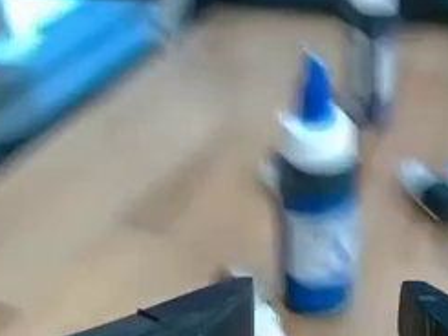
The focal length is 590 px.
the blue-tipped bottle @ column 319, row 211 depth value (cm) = 23.3
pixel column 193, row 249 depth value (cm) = 31.4
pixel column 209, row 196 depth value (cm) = 35.3
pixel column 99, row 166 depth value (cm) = 39.1
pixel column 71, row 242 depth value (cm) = 32.9
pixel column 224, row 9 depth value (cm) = 63.0
